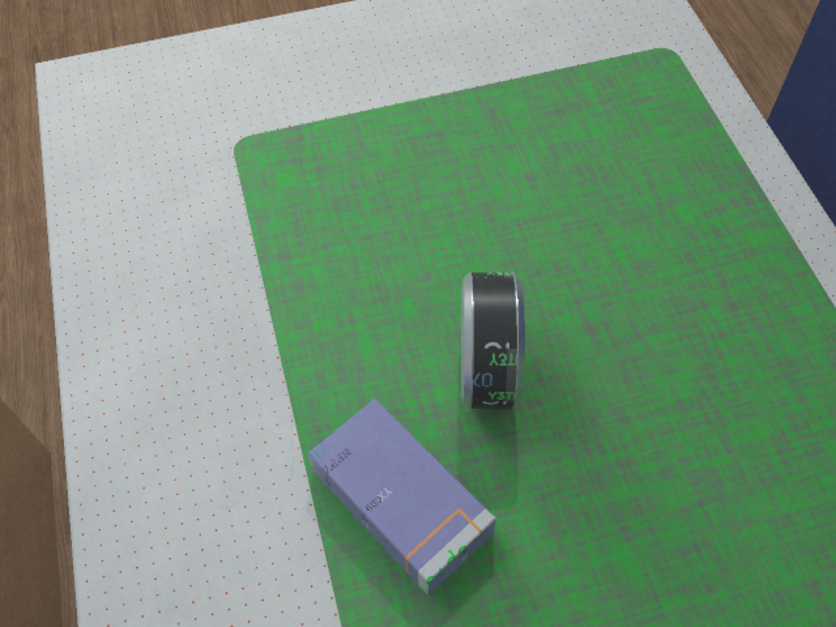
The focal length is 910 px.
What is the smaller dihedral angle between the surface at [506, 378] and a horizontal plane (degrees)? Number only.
61
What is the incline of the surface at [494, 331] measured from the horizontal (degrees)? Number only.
23
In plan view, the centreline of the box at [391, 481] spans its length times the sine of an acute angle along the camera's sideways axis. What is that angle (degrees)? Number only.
41
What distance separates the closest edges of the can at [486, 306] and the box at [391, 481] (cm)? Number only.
4
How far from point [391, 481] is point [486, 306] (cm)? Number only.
12
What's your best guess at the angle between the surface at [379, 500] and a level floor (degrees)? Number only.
0
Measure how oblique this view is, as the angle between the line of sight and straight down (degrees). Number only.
32
